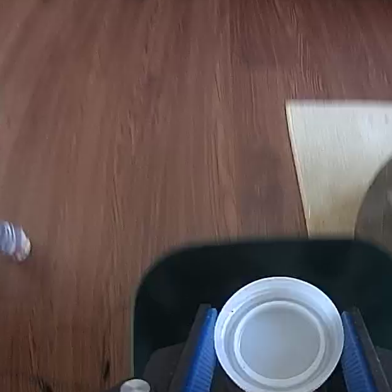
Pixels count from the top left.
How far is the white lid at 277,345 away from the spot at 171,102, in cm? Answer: approx. 70.5 centimetres
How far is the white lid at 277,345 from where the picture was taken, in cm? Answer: approx. 11.6 centimetres
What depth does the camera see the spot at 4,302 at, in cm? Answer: approx. 59.5 centimetres
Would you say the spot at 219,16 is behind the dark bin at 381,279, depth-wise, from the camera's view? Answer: yes
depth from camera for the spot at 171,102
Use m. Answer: approx. 0.775 metres
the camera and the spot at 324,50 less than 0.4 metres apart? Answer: no
